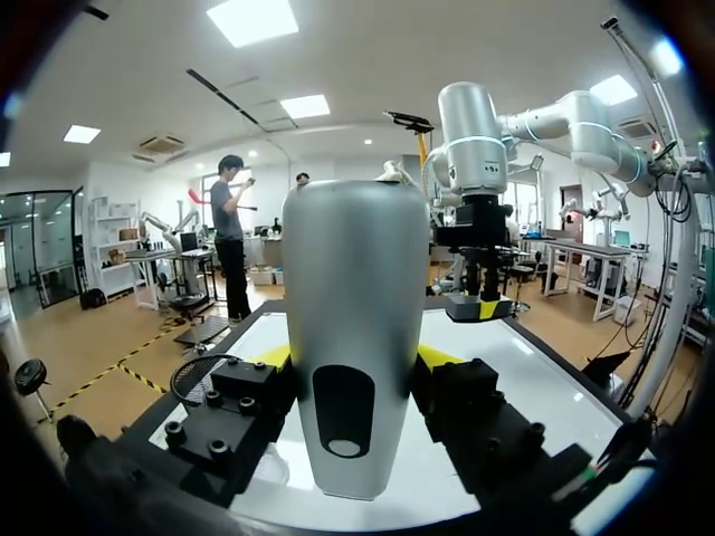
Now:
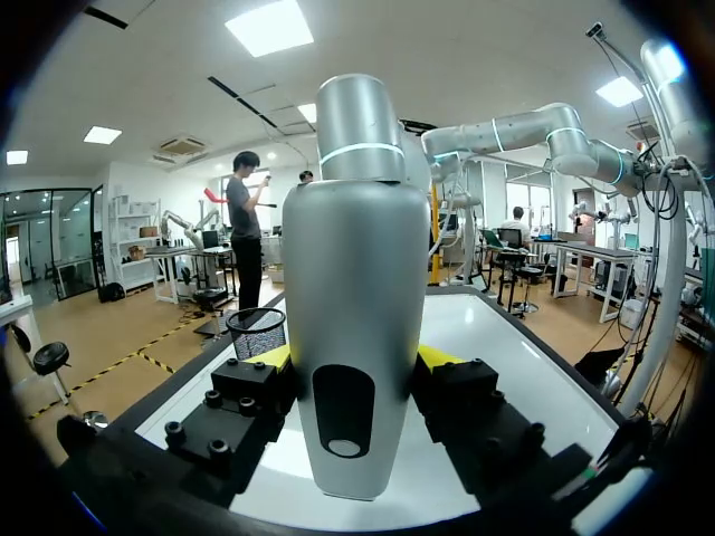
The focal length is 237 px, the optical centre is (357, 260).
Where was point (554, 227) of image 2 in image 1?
[543, 224]
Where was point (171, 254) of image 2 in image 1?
[150, 257]
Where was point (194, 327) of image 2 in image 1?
[175, 336]
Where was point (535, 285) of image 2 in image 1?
[525, 283]
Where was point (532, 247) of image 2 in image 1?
[520, 245]
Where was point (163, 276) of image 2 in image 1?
[144, 280]
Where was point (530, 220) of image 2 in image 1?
[517, 218]
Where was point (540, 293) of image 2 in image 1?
[529, 291]
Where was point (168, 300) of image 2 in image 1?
[148, 306]
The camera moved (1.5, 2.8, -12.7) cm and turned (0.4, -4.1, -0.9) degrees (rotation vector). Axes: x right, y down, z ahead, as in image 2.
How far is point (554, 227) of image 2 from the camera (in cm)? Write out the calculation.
Match in image 1: (543, 224)
Lens distortion: too large to triangulate
Estimated depth ≈ 323.6 cm
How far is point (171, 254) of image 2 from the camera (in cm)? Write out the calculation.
Match in image 1: (150, 257)
Lens distortion: too large to triangulate
Estimated depth ≈ 244.6 cm
